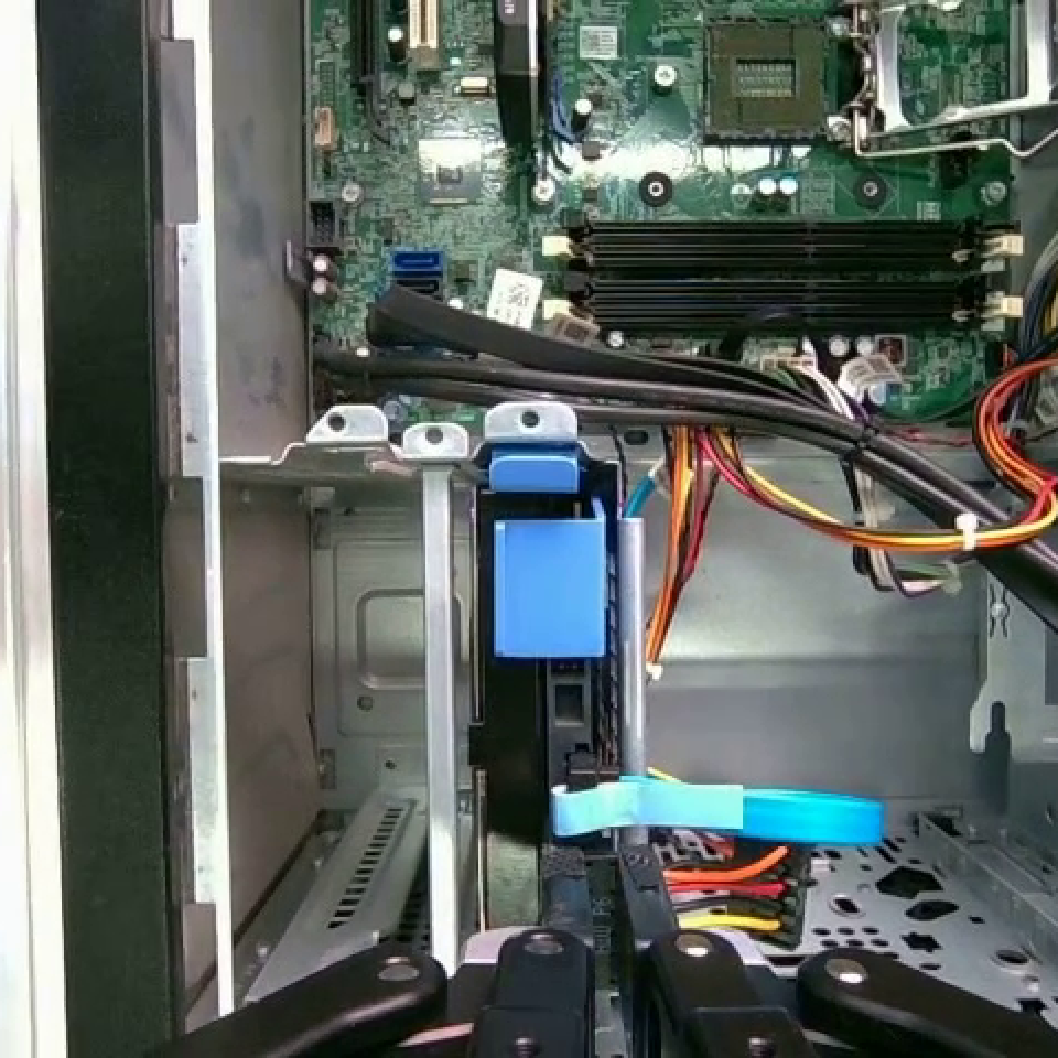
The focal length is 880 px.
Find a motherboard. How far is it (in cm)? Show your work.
Location: (629, 175)
Edges: (309, 209), (1010, 209)
Size in pixels = 1010 - 309 = 701 px
Physical size ≈ 24.2 cm
Depth = focal length · physical size / size in pixels = 880 · 24.2 / 701 = 30.4 cm
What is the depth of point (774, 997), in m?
0.102
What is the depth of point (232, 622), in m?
0.231
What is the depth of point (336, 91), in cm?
29.9
